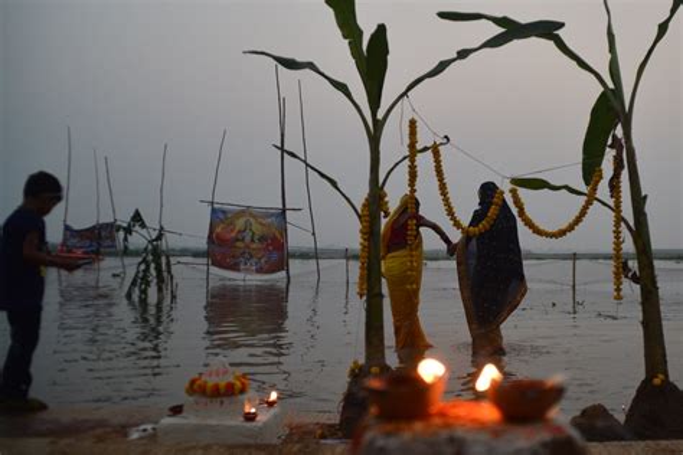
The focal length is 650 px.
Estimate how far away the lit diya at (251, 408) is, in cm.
445.9
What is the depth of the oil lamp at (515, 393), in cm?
186.0
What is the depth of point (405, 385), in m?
1.900
